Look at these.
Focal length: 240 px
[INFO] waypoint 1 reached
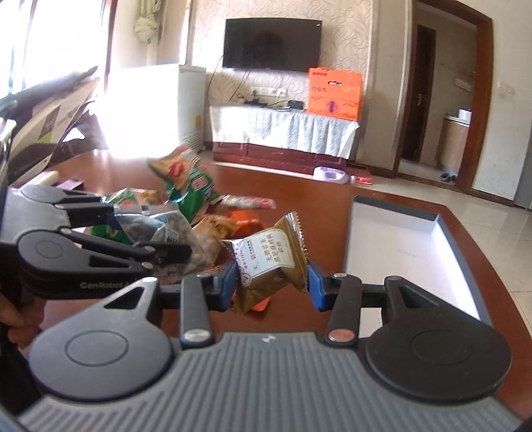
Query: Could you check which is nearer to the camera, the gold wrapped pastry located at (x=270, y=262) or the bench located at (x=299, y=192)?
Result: The gold wrapped pastry
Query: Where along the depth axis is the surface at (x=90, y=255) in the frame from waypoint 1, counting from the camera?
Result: 11.1 centimetres
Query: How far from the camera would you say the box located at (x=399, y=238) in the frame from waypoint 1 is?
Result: 37.0 centimetres
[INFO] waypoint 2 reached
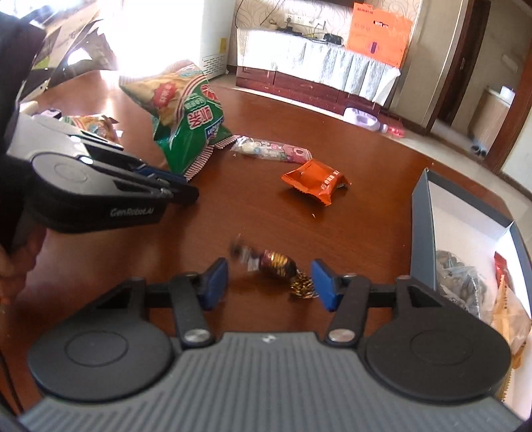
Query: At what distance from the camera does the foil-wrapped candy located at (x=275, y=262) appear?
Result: 16.9 centimetres
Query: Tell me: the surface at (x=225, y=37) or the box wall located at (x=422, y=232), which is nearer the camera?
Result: The box wall located at (x=422, y=232)
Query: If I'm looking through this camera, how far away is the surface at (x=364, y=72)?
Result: 143.2 centimetres
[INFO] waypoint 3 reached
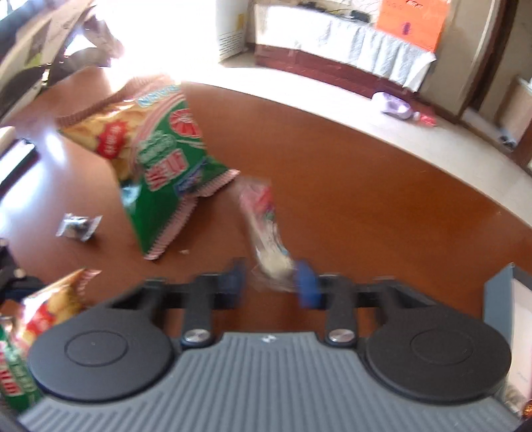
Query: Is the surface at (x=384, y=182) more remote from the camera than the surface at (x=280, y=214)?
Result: Yes
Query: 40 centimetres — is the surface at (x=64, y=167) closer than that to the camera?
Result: Yes
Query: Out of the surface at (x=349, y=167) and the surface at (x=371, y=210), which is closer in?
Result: The surface at (x=371, y=210)
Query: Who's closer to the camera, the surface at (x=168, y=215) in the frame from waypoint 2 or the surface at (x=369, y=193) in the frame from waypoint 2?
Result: The surface at (x=168, y=215) in the frame from waypoint 2
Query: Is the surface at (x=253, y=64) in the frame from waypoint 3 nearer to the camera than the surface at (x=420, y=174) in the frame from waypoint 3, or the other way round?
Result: The surface at (x=420, y=174) in the frame from waypoint 3
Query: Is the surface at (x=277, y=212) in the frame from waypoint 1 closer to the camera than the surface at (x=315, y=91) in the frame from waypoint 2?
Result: Yes
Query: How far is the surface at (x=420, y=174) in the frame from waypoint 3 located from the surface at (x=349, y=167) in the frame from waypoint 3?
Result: 10.3 centimetres
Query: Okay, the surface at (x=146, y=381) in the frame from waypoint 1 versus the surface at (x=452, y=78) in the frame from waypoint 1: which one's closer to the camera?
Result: The surface at (x=146, y=381) in the frame from waypoint 1
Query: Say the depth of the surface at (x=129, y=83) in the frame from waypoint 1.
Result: 174.1 centimetres
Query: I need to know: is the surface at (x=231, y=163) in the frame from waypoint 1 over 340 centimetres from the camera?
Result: No
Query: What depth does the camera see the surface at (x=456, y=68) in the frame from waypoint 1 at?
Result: 232.8 centimetres
